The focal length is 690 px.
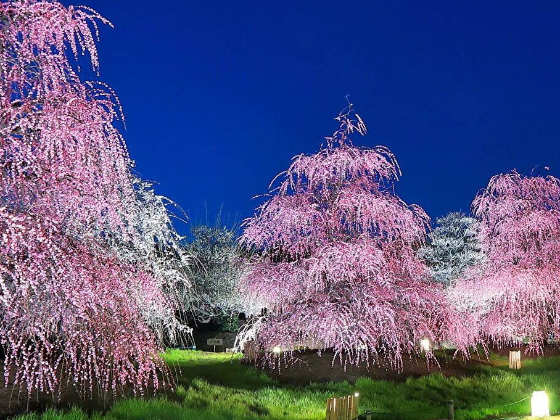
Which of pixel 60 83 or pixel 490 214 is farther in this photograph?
pixel 490 214

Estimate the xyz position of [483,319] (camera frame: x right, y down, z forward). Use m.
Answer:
(7.00, 3.79, 22.81)

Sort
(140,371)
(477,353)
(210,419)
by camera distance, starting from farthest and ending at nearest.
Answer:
(477,353)
(210,419)
(140,371)

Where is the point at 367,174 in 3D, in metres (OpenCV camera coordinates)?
(2.34, -0.91, 17.93)

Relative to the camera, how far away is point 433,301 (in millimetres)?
16867

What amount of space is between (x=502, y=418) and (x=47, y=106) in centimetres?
1142

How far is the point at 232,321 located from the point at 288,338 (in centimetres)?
2042

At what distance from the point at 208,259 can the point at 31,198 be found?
90.2ft

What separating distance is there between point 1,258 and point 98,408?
3.86 m

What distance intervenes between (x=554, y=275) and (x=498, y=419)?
7.62 metres

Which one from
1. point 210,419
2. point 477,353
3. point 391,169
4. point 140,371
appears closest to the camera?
point 140,371

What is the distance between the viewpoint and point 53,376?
10.7 metres

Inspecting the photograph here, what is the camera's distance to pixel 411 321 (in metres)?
16.8

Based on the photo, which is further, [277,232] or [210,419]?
[277,232]

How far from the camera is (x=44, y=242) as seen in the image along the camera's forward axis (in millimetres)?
9616

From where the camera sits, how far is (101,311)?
1004 centimetres

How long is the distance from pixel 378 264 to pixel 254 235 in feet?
10.7

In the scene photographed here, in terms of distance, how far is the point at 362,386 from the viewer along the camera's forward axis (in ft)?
54.2

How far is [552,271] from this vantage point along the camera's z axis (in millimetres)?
21299

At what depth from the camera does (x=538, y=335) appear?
21453mm

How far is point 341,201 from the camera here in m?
17.4

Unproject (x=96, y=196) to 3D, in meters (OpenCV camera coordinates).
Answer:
(-2.47, -0.15, 11.18)
